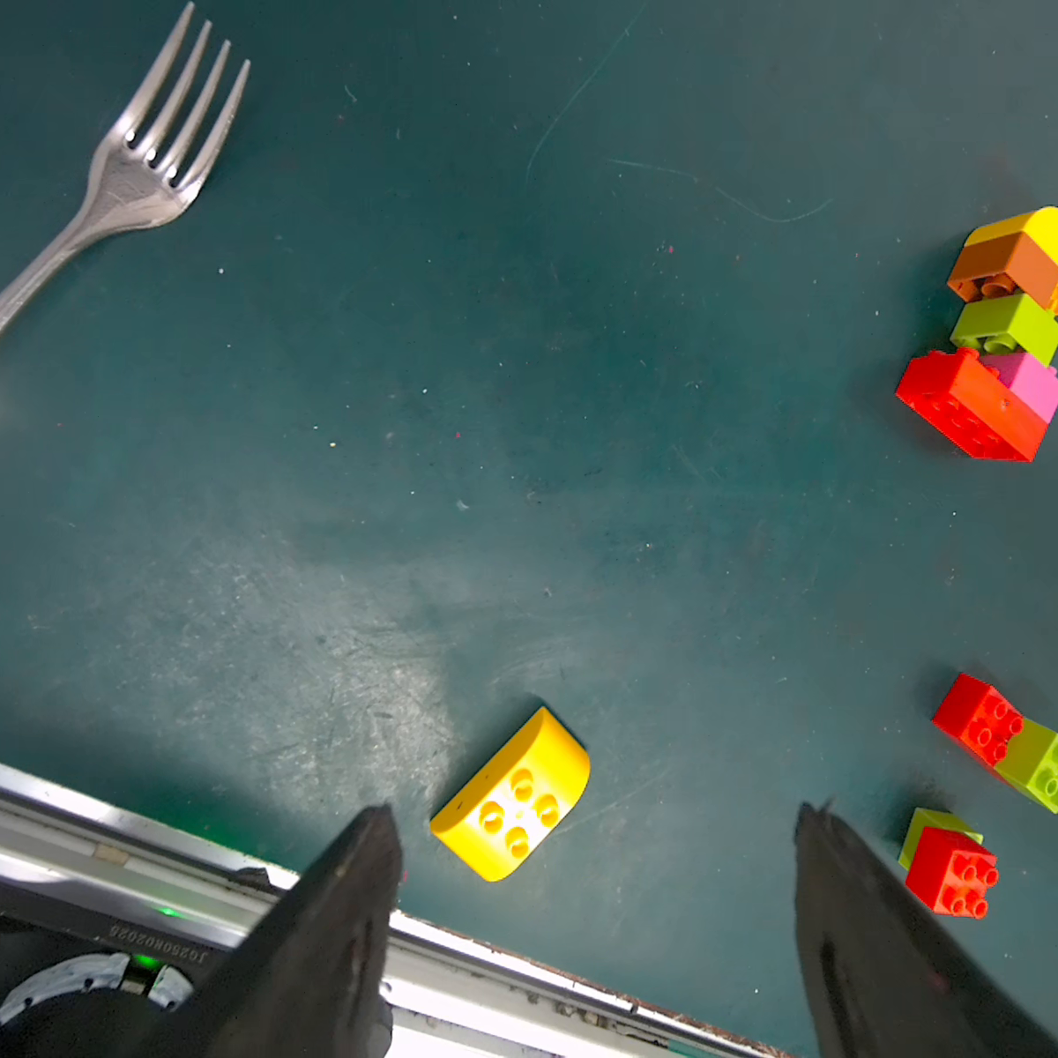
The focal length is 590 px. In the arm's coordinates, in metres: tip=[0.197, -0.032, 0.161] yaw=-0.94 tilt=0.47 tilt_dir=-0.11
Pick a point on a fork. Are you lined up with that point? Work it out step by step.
Fork: pixel (11, 293)
Going straight down, the gripper lands at: (481, 598)
Offset right in the image ~ -0.139 m
Offset up in the image ~ 0.101 m
Image right, in the arm's axes = (cos(yaw), sin(yaw)) = (cos(-0.94), sin(-0.94)) = (0.590, -0.808)
Image up, in the arm's axes = (-sin(yaw), cos(yaw)) = (0.808, 0.590)
Move = offset right * image right + offset up * image up = -0.139 * (0.590, -0.808) + 0.101 * (0.808, 0.590) = (0.000, 0.172) m
New position = tip + move = (0.197, -0.032) + (0.000, 0.172) = (0.197, 0.140) m
Length of the move = sqrt(0.000**2 + 0.172**2) = 0.172 m
Lined up (within 0.02 m)? 0.172 >= 0.02, so no
